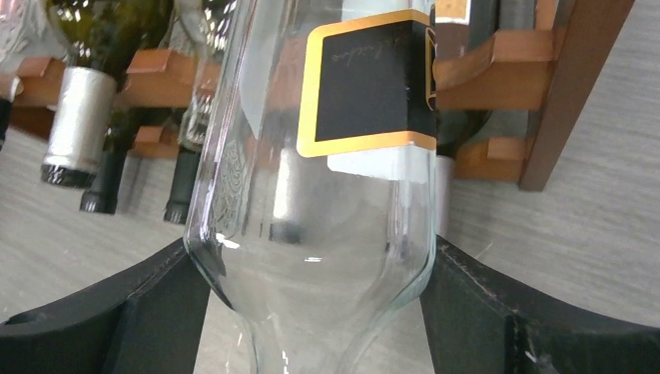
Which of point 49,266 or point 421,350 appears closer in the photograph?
point 421,350

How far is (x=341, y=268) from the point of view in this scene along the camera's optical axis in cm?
10.8

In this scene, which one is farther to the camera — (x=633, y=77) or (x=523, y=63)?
(x=633, y=77)

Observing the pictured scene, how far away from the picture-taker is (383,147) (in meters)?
0.112

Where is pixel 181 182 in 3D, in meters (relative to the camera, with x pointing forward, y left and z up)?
(0.341, 0.118, 0.004)

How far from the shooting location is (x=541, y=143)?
224 millimetres

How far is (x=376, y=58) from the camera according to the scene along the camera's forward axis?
11.9 centimetres

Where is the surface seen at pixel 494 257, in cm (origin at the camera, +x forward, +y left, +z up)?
(29.5, -11.2, -4.8)

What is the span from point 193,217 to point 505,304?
81mm

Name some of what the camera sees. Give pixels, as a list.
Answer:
- clear wine bottle (323, 142)

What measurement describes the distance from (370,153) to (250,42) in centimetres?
5.2

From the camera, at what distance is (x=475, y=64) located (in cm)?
18.9

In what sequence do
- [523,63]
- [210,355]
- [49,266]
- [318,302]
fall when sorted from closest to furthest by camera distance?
[318,302] → [523,63] → [210,355] → [49,266]

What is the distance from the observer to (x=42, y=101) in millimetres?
289

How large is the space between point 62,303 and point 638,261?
30.7 centimetres

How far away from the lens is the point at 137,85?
25.0cm

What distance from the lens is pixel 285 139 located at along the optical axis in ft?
0.383
